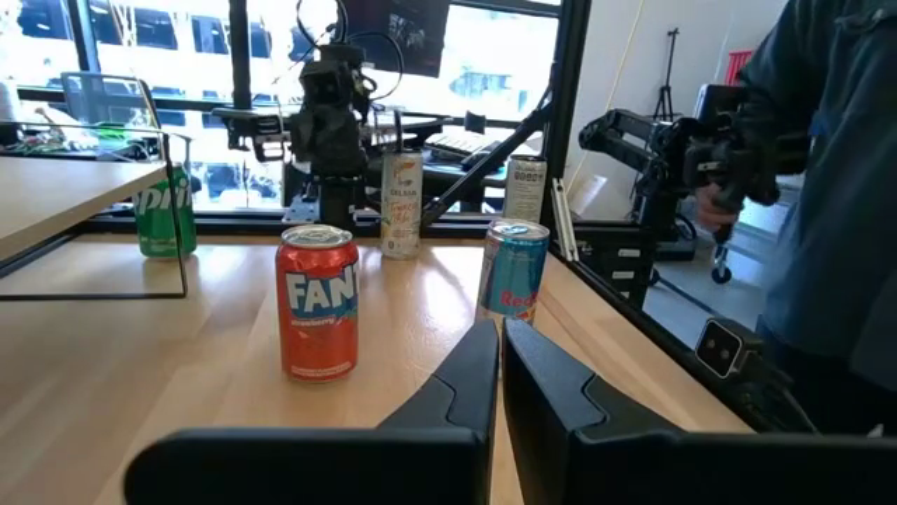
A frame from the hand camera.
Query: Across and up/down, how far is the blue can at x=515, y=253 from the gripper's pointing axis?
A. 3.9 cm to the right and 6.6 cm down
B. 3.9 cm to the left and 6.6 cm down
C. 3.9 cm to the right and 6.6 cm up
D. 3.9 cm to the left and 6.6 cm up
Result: A. 3.9 cm to the right and 6.6 cm down
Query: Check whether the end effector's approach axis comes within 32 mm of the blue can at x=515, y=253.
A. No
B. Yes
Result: A. No
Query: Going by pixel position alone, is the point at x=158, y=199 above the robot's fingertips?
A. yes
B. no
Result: A. yes
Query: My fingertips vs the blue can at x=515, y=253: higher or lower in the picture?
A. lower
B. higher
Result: A. lower
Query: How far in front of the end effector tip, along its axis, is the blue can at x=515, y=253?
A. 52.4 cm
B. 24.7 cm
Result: B. 24.7 cm
